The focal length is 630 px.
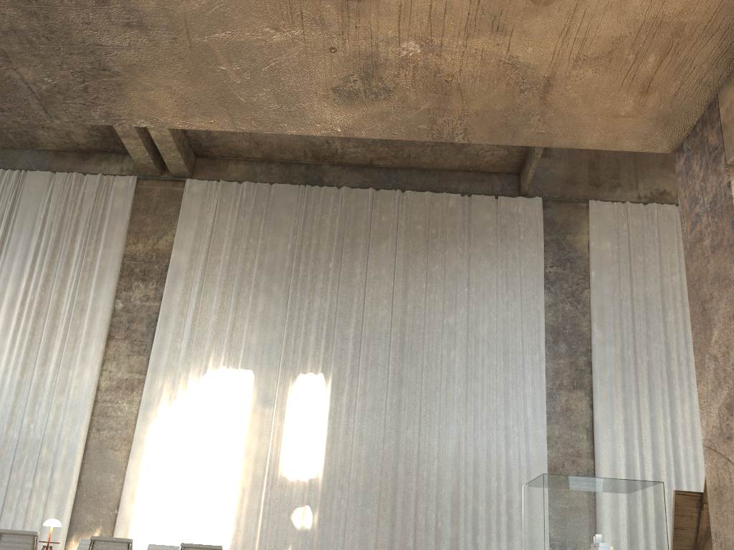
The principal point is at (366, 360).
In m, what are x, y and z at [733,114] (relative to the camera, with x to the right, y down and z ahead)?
(2.15, -1.44, 3.69)

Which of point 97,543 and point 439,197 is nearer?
point 97,543

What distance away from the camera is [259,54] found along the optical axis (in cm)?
389

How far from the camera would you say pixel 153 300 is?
42.5 feet

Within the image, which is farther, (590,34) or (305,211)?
(305,211)

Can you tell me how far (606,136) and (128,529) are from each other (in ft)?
33.6

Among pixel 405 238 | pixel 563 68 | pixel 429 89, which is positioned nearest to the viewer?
pixel 563 68

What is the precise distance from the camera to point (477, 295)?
12.7 metres

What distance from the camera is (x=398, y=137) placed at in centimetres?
453

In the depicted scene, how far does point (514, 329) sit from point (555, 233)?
97.6 inches

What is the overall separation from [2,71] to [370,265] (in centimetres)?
907

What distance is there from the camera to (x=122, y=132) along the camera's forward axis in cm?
1254

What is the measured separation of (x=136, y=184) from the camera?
13.9m

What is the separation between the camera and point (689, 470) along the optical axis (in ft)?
37.7

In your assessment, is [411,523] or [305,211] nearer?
[411,523]

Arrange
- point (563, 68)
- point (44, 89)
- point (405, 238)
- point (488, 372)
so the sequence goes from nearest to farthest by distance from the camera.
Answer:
point (563, 68) < point (44, 89) < point (488, 372) < point (405, 238)

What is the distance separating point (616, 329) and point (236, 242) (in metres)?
7.91

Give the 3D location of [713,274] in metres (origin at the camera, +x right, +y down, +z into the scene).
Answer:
(2.10, -0.52, 3.82)

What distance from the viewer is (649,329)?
40.6ft

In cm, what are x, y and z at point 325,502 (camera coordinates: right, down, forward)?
(-75, 258, 1140)

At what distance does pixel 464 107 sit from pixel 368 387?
8250 mm

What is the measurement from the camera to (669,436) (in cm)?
1173

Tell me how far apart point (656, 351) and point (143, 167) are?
444 inches
